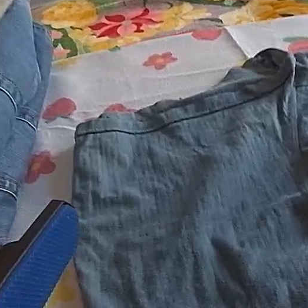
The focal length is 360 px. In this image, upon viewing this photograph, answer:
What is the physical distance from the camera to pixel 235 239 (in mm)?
203

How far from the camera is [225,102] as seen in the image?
0.29 metres

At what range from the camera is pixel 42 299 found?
9.3cm

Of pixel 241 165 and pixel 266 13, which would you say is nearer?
pixel 241 165

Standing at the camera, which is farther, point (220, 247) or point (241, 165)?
point (241, 165)

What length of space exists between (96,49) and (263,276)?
907 mm

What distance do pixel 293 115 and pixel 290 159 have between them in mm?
46

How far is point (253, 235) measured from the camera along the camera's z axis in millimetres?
202

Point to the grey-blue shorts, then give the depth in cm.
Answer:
(238, 211), 21.7 cm

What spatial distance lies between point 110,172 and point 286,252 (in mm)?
133

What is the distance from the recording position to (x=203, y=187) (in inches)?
9.15

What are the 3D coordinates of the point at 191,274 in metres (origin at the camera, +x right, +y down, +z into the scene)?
(0.018, 0.067, 0.193)

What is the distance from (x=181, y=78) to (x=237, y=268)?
0.20 meters

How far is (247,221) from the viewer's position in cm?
21.0

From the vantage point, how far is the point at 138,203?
24.1cm

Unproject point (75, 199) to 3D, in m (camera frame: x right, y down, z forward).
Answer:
(-0.055, 0.032, 0.250)

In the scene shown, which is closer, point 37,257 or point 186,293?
point 37,257

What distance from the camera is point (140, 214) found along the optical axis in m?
0.23
